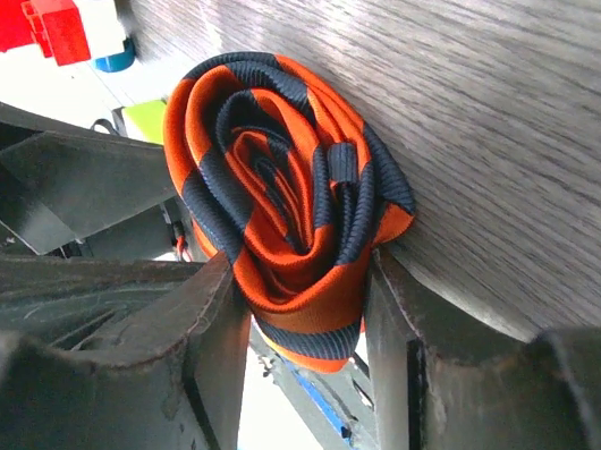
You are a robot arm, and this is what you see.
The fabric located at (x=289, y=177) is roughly 5.0 cm across.
